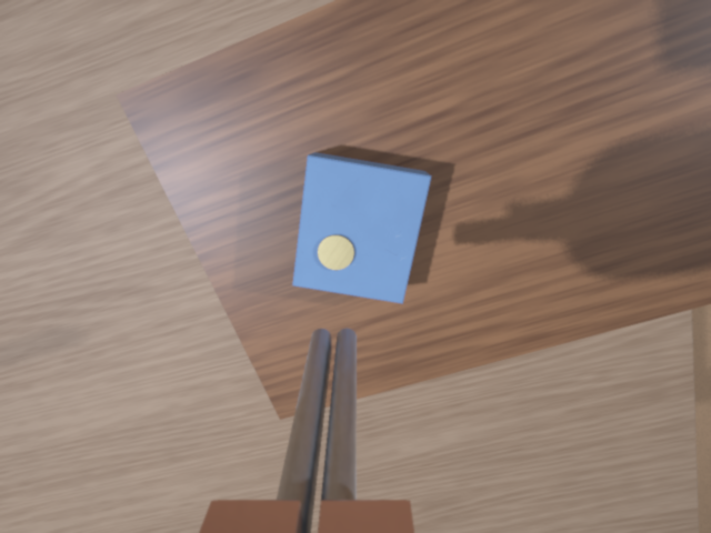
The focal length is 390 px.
Please tell me whether the box at (362, 219) or the surface at (186, 532) is farther from the camera. the surface at (186, 532)
Check which of the surface at (110, 433) and the coin at (336, 252) is farther from the camera. I think the surface at (110, 433).
Compute the norm of the vector from the coin at (336, 252) to the surface at (269, 435). No need to be exact. roughly 18 cm
What is the true 3D distance from the surface at (303, 225) to the box at (362, 219)? No need to be exact. Just about 3 cm.
Estimate the distance between the camera and the surface at (303, 225). No need to be exact. It's about 23 cm away.
Based on this photo, what's the distance between the surface at (677, 23) and the surface at (103, 100)? No need to be exact. Looks like 33 cm.
Given the surface at (103, 100) and the surface at (134, 475), return the one closer to the camera. The nearer one is the surface at (103, 100).
